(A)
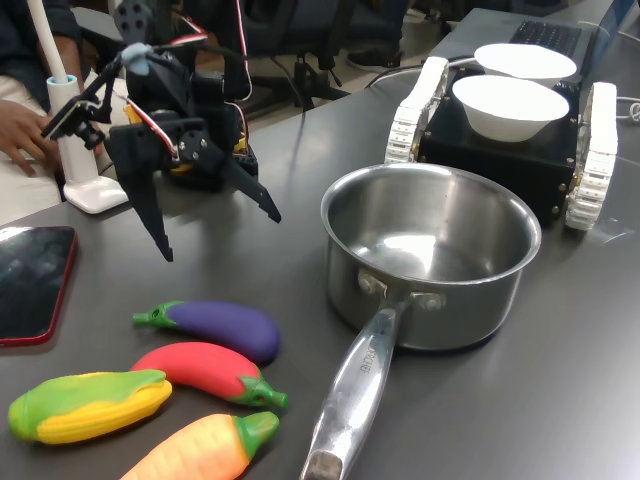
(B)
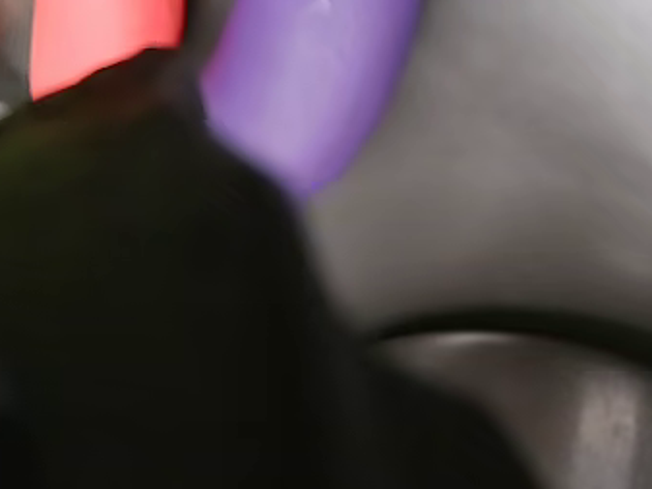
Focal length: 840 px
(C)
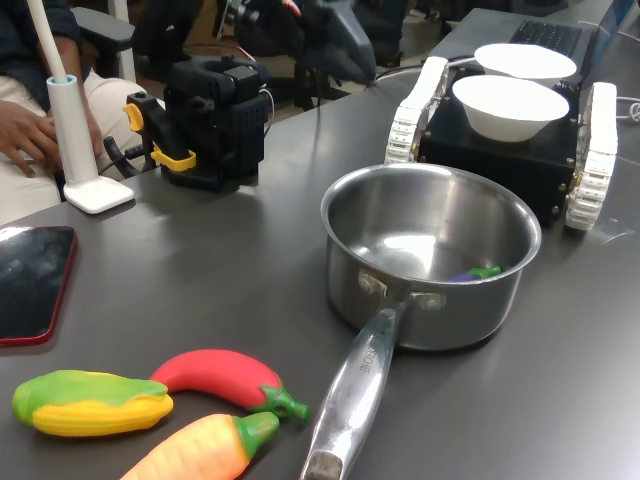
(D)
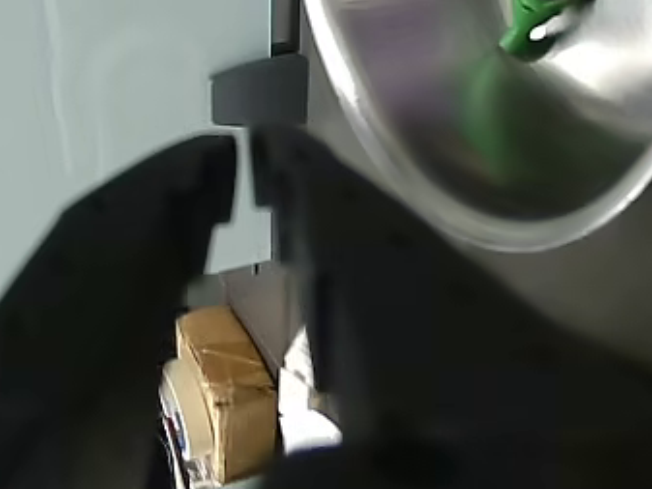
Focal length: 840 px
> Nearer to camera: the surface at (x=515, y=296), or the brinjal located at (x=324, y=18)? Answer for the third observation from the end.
the brinjal located at (x=324, y=18)
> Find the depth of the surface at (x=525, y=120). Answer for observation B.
21.5 cm
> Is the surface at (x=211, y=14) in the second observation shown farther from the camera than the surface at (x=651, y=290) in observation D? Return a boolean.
false
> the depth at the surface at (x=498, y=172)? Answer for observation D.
29.2 cm
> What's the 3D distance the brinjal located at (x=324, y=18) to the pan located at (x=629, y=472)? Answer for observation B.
15.6 cm
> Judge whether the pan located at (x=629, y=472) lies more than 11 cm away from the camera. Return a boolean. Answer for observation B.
true
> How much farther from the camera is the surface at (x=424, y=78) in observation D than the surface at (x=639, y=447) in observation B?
9.2 cm
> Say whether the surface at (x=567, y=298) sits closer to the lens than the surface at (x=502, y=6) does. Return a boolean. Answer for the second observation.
false
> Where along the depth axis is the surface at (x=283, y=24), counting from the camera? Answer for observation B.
17.7 cm
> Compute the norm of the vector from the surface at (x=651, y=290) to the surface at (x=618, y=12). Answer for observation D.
11.6 cm
